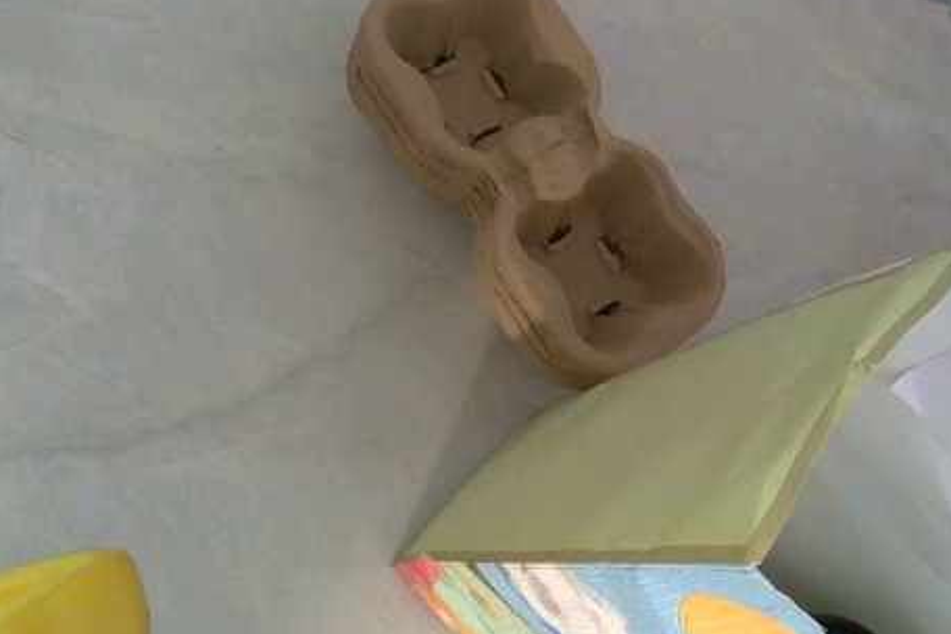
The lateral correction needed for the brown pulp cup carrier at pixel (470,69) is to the left.
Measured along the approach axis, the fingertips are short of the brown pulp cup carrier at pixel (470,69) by 0.366 metres.
